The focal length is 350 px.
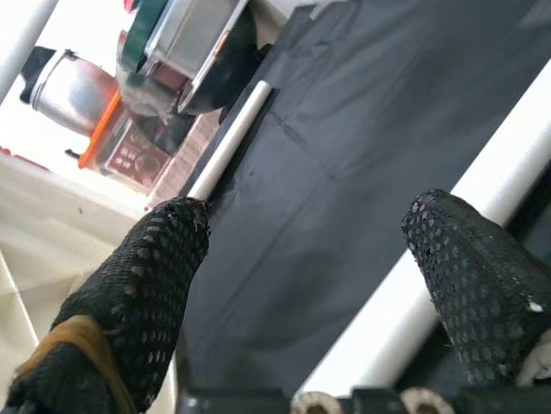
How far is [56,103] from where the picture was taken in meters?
1.199

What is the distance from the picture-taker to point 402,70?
0.968ft

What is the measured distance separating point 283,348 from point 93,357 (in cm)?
21.0

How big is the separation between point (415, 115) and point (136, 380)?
249 millimetres

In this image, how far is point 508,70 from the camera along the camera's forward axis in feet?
0.661

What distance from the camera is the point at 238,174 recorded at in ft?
1.799

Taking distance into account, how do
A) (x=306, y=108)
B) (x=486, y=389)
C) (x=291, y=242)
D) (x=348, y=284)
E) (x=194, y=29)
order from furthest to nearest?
(x=194, y=29)
(x=306, y=108)
(x=291, y=242)
(x=348, y=284)
(x=486, y=389)

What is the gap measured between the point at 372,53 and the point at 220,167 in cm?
33.8

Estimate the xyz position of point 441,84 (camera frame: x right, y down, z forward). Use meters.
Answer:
(0.117, -0.084, 0.245)

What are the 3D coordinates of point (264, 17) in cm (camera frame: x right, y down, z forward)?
(-2.9, -49.8, 93.0)

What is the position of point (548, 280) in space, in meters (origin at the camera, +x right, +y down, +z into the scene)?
(0.048, 0.014, 0.061)

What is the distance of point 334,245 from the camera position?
260mm

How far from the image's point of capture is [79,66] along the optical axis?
1.198 m

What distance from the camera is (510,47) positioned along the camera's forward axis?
0.683 feet

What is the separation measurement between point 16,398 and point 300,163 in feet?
1.103

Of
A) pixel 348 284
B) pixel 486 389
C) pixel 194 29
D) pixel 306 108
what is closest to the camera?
pixel 486 389

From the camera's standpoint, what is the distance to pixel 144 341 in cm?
6.3

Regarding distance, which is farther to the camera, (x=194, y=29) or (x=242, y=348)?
(x=194, y=29)

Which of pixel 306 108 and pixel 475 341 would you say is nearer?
pixel 475 341

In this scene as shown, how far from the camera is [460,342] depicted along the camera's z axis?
75mm

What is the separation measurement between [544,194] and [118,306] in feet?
0.588

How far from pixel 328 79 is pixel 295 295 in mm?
272
